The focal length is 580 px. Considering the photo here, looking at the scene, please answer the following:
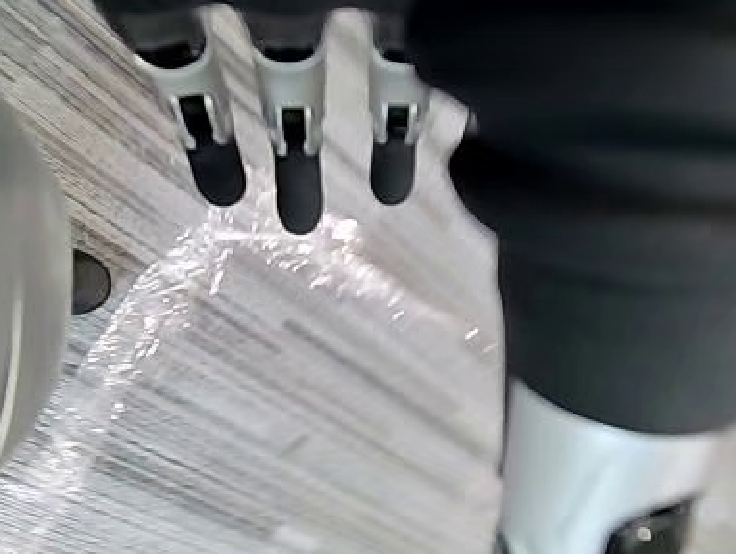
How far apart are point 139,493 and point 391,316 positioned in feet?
1.07

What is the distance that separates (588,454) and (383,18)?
2.57 inches

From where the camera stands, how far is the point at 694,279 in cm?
6.6

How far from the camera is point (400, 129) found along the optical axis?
175 mm

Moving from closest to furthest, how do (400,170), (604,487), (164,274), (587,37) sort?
(587,37) → (604,487) → (400,170) → (164,274)

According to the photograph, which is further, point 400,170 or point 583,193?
point 400,170

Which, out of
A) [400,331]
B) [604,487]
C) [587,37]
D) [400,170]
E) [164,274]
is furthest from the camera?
[400,331]

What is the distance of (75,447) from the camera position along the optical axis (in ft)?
1.68

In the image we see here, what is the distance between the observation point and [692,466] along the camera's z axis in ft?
0.28

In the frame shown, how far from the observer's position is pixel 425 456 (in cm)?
72.1

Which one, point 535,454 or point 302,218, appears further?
point 302,218

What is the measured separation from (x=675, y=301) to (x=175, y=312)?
0.54 metres

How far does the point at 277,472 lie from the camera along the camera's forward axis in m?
0.61

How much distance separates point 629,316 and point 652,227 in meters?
0.01

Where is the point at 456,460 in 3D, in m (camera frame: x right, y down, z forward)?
(0.115, 0.238, 0.748)

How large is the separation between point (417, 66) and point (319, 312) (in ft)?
1.88

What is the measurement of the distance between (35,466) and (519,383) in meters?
0.53

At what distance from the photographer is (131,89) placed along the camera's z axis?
0.54 m

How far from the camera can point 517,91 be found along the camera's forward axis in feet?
0.21

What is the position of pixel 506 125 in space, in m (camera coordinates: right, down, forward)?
(0.016, -0.017, 0.068)

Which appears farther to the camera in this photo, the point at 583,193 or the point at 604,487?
the point at 604,487

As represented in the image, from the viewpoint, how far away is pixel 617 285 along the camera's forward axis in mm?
69

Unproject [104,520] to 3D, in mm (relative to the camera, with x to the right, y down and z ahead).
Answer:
(-241, 223, 523)
